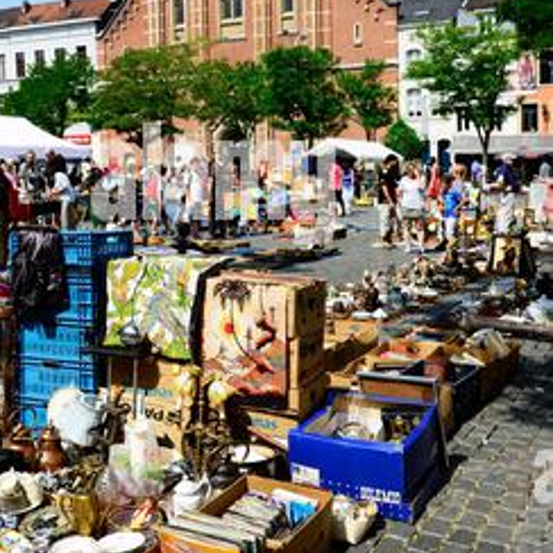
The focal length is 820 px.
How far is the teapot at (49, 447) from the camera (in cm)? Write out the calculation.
Edges: (44, 428), (55, 472)
Actual size ≈ 30.2 cm
Size in the image = √((55 − 44)² + (472 − 428)²) = 45 px
Distance from the camera = focal length × actual size / size in the image = 820 × 30.2 / 45 = 550.3 cm
